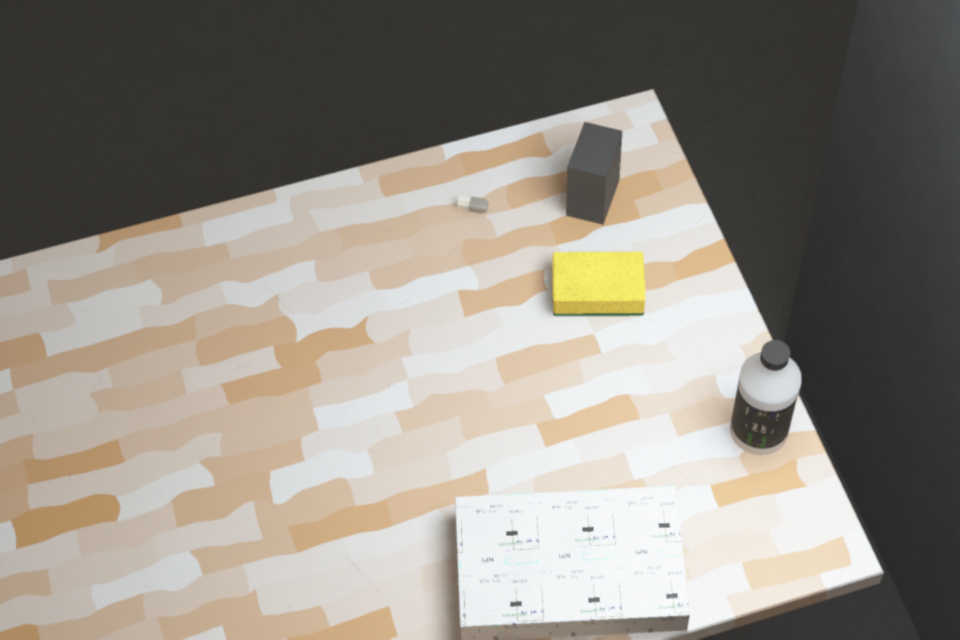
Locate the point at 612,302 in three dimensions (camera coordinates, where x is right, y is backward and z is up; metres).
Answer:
(0.153, -2.051, 0.020)

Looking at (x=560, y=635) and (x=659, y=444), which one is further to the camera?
(x=659, y=444)

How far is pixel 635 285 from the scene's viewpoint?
205.6 cm

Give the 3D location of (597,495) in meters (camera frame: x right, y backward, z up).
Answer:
(0.126, -1.904, -0.189)

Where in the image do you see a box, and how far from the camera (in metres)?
[593,173], 2.069 metres

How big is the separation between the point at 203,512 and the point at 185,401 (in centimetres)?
14.5

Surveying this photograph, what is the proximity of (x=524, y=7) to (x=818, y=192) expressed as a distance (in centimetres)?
99.6

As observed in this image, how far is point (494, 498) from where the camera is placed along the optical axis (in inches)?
75.04

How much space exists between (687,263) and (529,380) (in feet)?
0.815

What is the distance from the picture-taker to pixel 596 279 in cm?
206.2

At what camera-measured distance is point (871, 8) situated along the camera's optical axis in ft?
7.303

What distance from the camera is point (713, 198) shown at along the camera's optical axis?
314.5 cm

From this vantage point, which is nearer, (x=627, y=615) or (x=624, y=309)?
(x=627, y=615)

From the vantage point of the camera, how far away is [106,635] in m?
1.879

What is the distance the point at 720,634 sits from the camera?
8.860 feet

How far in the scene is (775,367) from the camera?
1.848 meters

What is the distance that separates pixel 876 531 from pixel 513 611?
108.6cm
